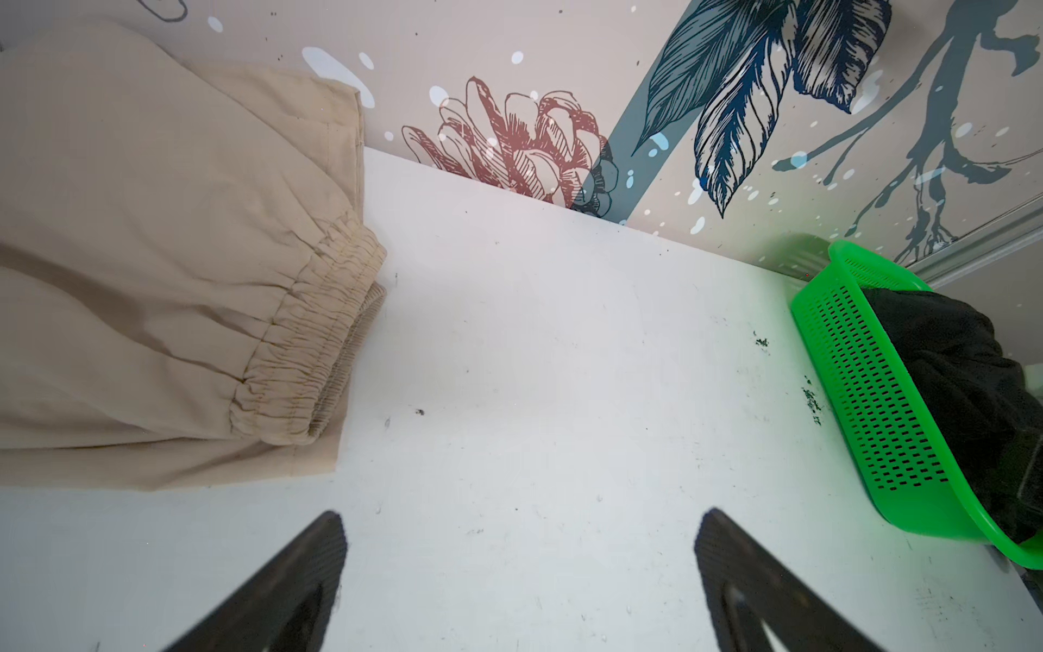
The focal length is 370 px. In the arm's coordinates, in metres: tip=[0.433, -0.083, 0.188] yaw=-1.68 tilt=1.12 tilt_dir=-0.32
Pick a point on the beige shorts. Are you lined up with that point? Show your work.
Beige shorts: at (169, 283)
Going straight down, the gripper lands at: (403, 567)
Gap right in the image ≈ -0.160 m
Gap up in the image ≈ 0.124 m
Image right, in the arm's axes = (cos(yaw), sin(yaw)) = (cos(-1.68), sin(-1.68)) = (-0.109, -0.994)
Image up, in the arm's axes = (-sin(yaw), cos(yaw)) = (0.994, -0.109)
Move = gap right · image right + gap up · image up = -0.160 · (-0.109, -0.994) + 0.124 · (0.994, -0.109) = (0.141, 0.146) m
Target = tip + move = (0.433, -0.083) + (0.141, 0.146) = (0.574, 0.063) m
Distance to move = √(0.141² + 0.146²) = 0.203 m
Lined up (within 0.02 m)? 0.203 ≥ 0.02, so no
